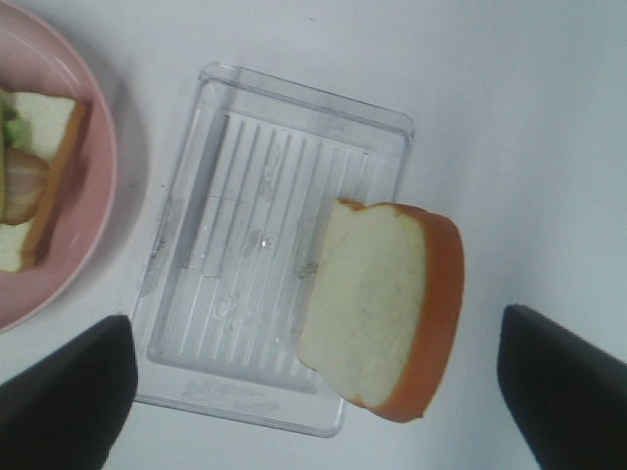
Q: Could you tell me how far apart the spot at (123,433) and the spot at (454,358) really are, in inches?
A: Around 8.7 in.
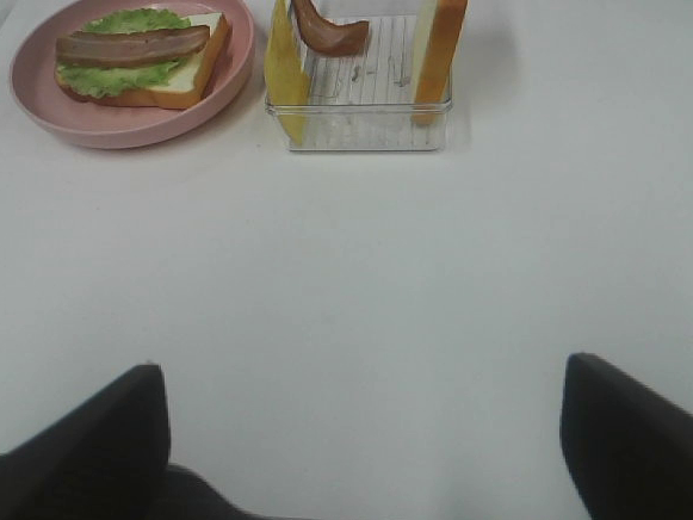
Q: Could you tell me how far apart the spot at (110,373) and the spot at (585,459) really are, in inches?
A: Around 12.5 in.
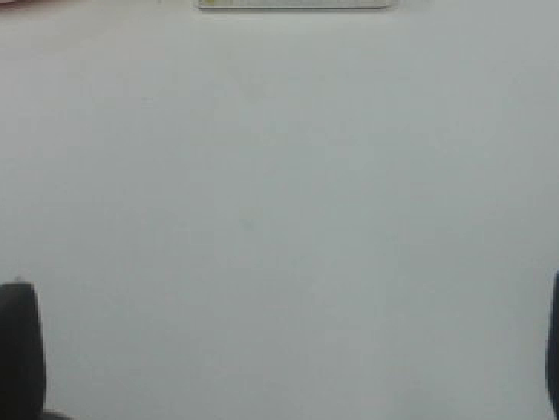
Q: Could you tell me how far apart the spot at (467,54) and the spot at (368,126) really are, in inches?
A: Around 2.9 in.
